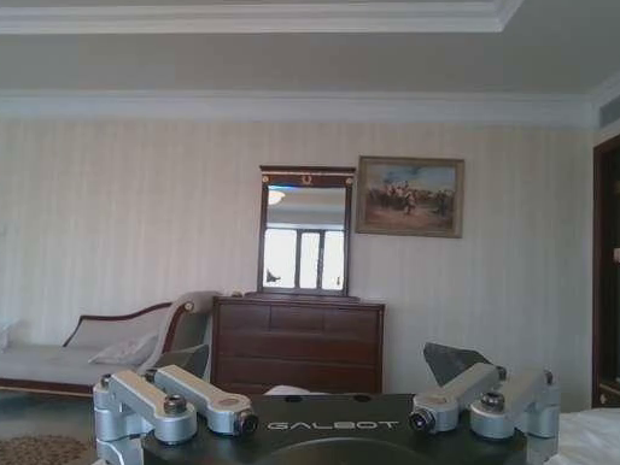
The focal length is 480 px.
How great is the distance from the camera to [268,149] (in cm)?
382.1

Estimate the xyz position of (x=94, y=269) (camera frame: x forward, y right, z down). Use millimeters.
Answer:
(3784, -1752, 298)

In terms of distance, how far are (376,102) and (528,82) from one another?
1096 mm

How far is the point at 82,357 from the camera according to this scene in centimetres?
323.0

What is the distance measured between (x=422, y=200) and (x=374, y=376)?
140.4cm

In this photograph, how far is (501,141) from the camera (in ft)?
12.26

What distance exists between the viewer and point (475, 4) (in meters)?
2.77

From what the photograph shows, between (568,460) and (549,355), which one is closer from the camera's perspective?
(568,460)

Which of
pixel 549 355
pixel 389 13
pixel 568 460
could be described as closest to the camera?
pixel 568 460

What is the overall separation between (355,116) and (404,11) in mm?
1081

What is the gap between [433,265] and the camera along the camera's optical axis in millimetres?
3671

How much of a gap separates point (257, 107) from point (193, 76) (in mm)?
566

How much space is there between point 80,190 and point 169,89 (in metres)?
1.11

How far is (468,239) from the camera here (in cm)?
367.6

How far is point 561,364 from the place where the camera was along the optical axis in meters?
3.54

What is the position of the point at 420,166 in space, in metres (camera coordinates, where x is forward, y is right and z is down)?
(3.744, 0.853, -0.511)

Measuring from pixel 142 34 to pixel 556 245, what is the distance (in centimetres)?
325.9

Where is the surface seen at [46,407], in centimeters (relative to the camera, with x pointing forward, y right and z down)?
(329.9, -189.8, 126.4)

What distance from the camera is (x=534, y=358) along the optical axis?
138.02 inches

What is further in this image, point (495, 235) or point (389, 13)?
point (495, 235)

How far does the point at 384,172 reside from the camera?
3.75 m

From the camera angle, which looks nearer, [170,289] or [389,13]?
[389,13]

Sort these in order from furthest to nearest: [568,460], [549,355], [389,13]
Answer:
[549,355] > [389,13] > [568,460]
